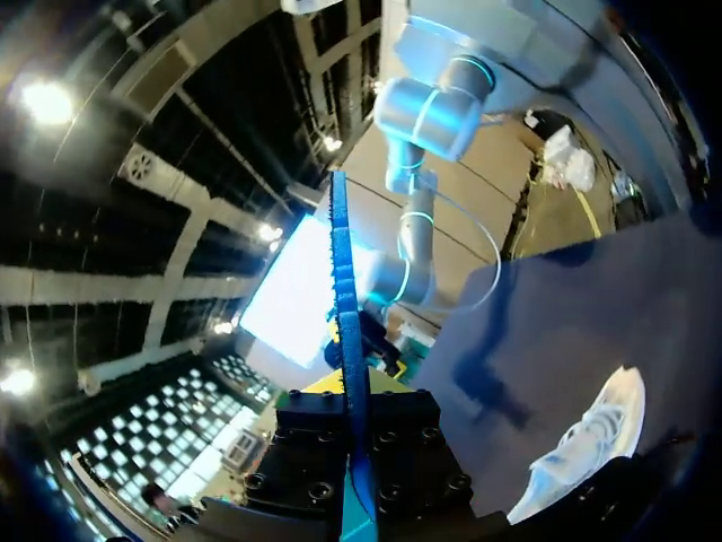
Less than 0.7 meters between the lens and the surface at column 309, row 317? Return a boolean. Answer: false
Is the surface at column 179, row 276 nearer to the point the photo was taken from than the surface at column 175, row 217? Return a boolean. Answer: false
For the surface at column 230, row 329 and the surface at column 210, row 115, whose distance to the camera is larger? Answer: the surface at column 230, row 329
